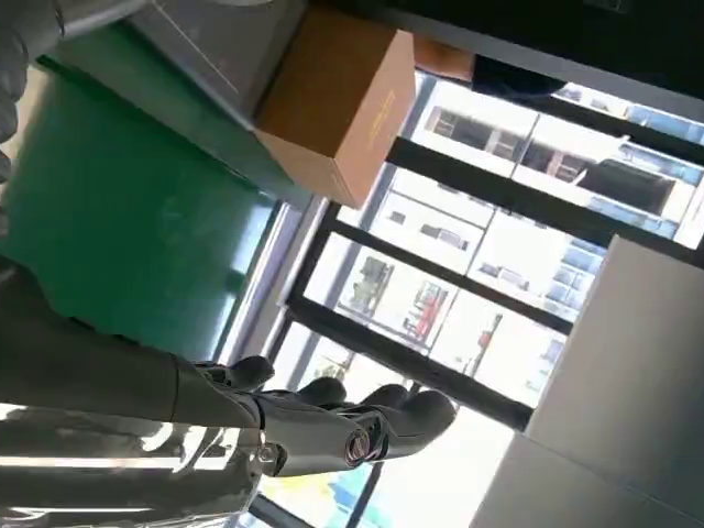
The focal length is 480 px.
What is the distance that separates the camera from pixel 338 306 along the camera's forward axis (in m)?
2.910

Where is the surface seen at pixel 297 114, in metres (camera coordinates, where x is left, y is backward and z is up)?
(0.063, -0.545, 0.171)

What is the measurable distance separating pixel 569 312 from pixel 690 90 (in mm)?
2469

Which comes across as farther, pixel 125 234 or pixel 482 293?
pixel 482 293

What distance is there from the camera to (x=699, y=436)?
231.3cm

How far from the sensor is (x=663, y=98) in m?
0.440

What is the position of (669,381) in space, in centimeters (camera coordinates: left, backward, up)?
(-153.6, -236.4, -56.9)

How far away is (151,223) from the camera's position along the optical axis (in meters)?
0.537

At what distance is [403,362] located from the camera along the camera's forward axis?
2.811 m

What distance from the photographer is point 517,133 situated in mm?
2826

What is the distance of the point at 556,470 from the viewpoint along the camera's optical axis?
2.410m

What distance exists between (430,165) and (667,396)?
1690 mm

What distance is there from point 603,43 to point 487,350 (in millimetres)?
2474

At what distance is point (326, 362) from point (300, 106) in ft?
8.250

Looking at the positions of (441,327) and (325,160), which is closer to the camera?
(325,160)

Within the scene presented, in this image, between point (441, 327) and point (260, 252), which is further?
point (441, 327)

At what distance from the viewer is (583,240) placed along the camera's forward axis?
8.780ft

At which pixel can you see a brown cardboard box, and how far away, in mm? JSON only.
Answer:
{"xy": [339, 106], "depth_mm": 539}
